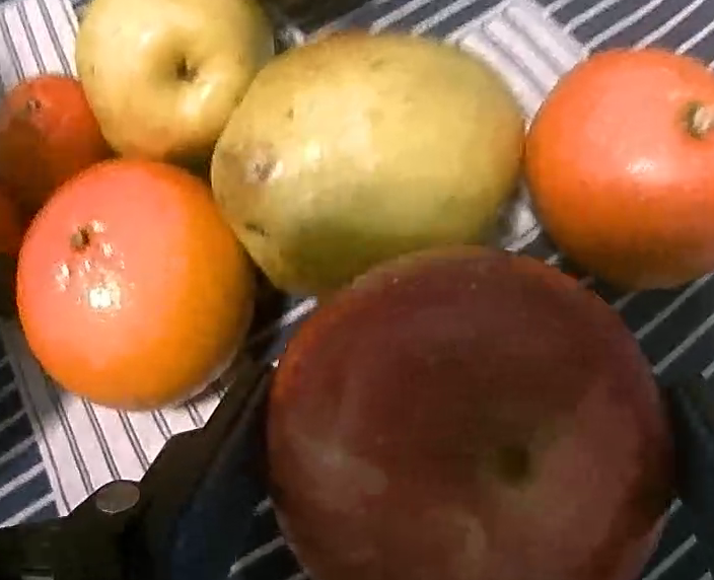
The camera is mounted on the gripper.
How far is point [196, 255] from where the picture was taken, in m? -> Roughly 0.141 meters.
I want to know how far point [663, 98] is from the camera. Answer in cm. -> Maybe 12.2 centimeters.
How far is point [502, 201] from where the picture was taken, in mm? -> 142 millimeters from the camera.
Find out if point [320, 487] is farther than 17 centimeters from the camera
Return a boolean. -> False
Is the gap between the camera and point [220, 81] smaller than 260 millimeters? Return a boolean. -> True
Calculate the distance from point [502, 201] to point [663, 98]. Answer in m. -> It comes to 0.045 meters.
